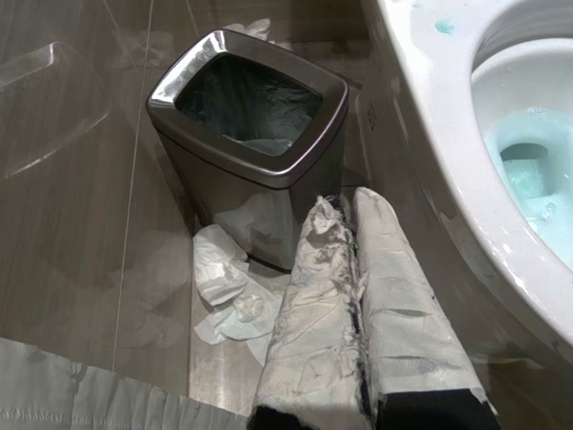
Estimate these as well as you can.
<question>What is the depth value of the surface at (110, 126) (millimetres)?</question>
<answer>507 mm</answer>
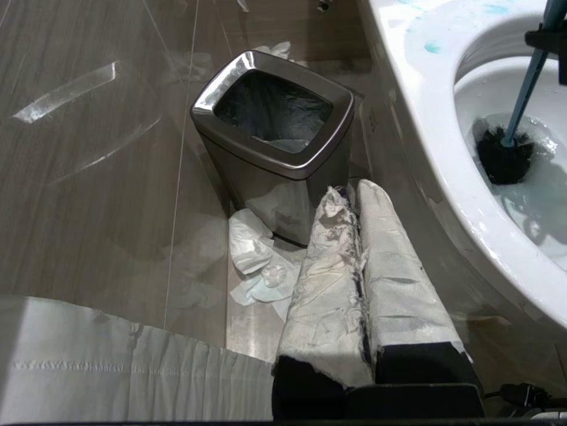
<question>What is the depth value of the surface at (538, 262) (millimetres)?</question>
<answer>322 mm</answer>
